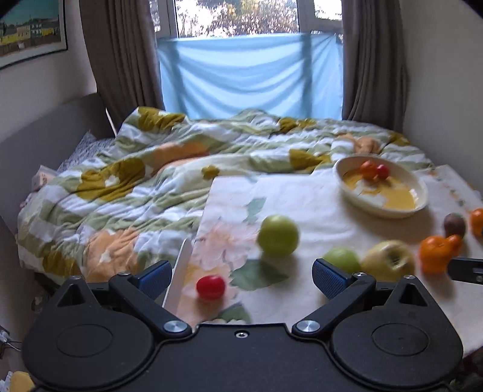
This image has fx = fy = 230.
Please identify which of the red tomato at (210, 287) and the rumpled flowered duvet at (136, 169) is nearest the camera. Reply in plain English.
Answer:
From the camera's viewpoint, the closer of the red tomato at (210, 287) and the rumpled flowered duvet at (136, 169) is the red tomato.
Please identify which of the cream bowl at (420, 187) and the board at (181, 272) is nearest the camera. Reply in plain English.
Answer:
From the camera's viewpoint, the closer of the cream bowl at (420, 187) and the board at (181, 272) is the board.
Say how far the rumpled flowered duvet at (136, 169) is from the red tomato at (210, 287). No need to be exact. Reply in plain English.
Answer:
Straight-line distance, the rumpled flowered duvet at (136, 169) to the red tomato at (210, 287): 31 inches.
